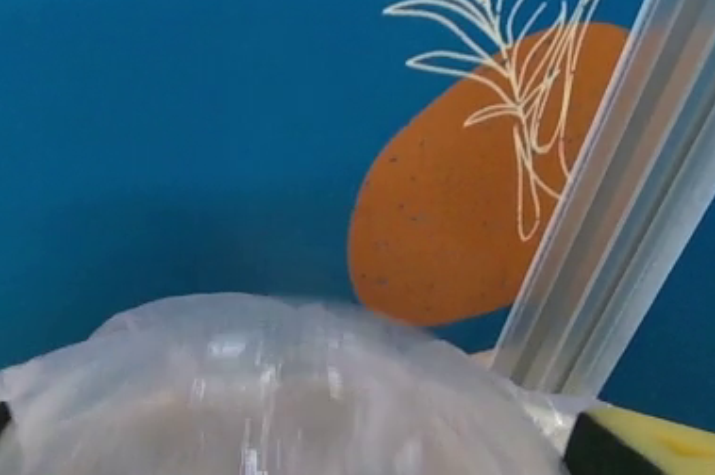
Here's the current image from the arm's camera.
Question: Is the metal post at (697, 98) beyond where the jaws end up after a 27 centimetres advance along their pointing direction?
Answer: No

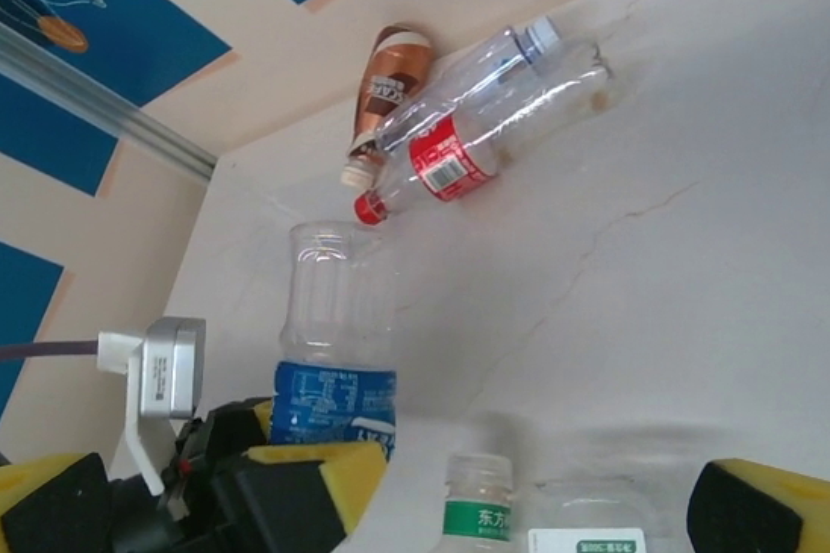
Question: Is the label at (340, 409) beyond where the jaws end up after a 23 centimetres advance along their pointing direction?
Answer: No

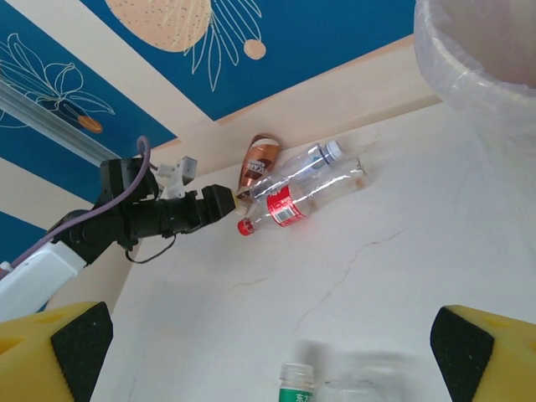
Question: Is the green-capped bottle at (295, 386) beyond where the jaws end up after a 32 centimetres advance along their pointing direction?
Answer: No

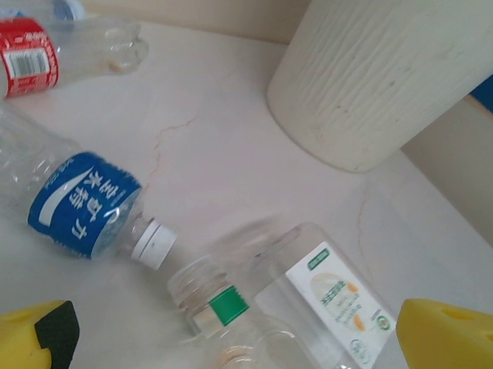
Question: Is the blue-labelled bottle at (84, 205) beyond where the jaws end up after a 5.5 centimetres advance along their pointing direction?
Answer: Yes

